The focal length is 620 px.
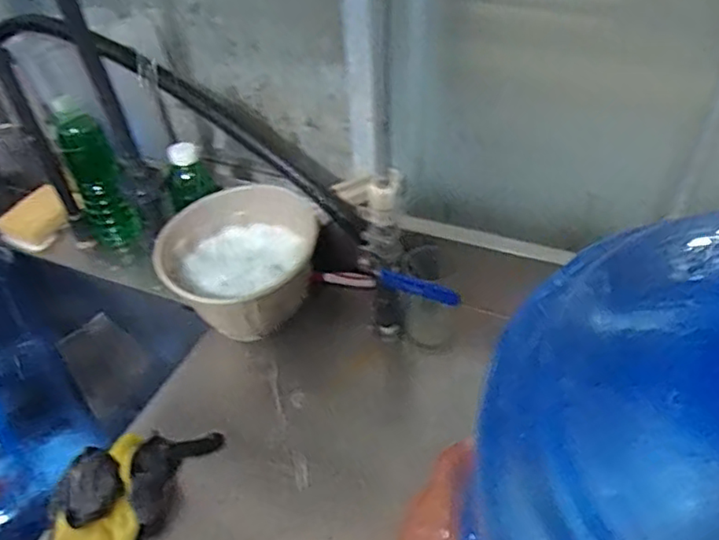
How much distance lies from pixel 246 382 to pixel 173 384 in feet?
0.259

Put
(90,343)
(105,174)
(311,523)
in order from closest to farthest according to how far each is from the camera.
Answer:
1. (311,523)
2. (105,174)
3. (90,343)

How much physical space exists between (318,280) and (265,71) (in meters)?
0.277

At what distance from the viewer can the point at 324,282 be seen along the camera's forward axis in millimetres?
773

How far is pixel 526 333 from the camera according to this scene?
0.267m

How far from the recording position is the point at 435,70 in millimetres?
742

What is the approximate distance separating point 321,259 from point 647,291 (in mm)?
533

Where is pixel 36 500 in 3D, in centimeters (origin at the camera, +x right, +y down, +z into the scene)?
(-45.0, 32.1, 86.9)

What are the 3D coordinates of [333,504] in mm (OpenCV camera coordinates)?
(-25, 219, 582)

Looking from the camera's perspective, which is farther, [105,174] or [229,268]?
[105,174]

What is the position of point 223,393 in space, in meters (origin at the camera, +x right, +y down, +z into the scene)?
(-0.151, 0.137, 0.691)

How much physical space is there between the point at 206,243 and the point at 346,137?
0.236m

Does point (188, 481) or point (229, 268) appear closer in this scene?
point (188, 481)

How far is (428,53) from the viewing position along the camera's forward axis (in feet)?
2.394

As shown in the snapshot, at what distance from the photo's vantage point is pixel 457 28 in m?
0.766

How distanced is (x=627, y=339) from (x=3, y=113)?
4.041 ft

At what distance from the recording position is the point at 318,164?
818 mm

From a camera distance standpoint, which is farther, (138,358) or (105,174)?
(138,358)

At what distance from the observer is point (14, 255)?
33.67 inches

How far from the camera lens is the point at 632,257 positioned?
25.7 cm

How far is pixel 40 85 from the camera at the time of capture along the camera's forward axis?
35.21 inches

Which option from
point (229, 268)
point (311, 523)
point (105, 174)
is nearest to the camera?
point (311, 523)

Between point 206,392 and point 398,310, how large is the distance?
0.757 feet
